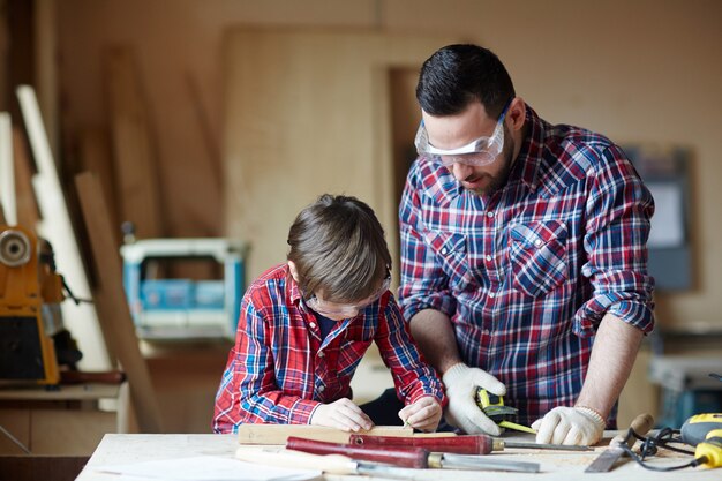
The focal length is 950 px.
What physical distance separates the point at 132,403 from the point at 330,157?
247cm

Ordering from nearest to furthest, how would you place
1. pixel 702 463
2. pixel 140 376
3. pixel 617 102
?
pixel 702 463 < pixel 140 376 < pixel 617 102

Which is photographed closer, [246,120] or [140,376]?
[140,376]

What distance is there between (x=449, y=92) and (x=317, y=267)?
1.56ft

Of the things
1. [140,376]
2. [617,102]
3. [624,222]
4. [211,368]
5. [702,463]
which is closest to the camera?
[702,463]

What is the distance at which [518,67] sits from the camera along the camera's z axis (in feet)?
19.4

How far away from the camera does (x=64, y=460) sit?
8.55ft

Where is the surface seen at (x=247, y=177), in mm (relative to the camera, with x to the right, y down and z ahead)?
(-644, -360, 5375)

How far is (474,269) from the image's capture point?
236cm

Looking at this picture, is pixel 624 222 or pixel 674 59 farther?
pixel 674 59

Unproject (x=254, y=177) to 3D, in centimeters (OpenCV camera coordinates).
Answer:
(-61, -36, 538)

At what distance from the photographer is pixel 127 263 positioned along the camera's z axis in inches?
186

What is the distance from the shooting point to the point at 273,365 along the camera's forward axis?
2.23 m

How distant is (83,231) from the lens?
17.4 feet

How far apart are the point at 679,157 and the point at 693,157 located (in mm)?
112

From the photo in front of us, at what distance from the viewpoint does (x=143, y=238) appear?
525 cm

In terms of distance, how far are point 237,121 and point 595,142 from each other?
11.2ft

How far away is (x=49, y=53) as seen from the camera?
16.2 ft

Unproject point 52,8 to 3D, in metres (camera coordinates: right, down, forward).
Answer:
(-1.64, -1.23, 5.04)

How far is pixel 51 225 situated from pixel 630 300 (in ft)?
8.85

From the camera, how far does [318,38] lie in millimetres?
5586

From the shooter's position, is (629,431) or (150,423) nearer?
(629,431)

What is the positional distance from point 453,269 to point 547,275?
240mm
